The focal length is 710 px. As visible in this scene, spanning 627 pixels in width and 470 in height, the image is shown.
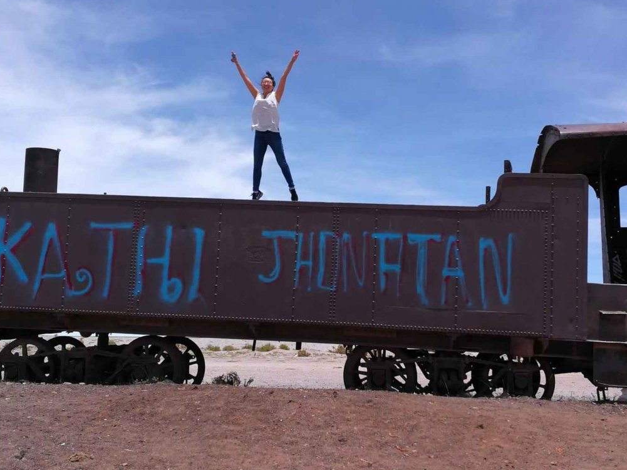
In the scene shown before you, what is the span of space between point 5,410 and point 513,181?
255 inches

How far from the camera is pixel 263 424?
7113 millimetres

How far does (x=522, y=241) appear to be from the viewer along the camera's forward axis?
888 centimetres

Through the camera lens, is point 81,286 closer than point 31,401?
No

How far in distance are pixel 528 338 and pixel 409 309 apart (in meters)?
1.50

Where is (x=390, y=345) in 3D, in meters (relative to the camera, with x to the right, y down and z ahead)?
(0.98, 1.41, 9.03)

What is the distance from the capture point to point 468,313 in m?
8.82

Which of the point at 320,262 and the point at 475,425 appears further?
the point at 320,262

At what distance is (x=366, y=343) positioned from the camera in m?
9.05

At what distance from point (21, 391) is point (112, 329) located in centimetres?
145

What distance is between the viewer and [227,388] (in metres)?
8.25

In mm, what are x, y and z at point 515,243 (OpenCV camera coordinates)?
(2531, 102, 8884)

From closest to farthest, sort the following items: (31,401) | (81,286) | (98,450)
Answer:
(98,450)
(31,401)
(81,286)

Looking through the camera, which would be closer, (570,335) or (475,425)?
(475,425)

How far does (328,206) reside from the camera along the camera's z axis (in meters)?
9.16

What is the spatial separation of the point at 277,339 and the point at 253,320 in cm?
39

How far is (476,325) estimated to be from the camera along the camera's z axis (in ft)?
28.9

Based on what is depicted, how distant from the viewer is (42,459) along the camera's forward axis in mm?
6331

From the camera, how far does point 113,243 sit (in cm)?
943

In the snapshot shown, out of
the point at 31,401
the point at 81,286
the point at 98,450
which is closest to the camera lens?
the point at 98,450

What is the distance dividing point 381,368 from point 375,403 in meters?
1.54

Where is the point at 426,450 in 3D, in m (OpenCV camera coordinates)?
(1.05, 2.02, 6.66)

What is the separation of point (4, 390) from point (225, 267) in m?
3.00
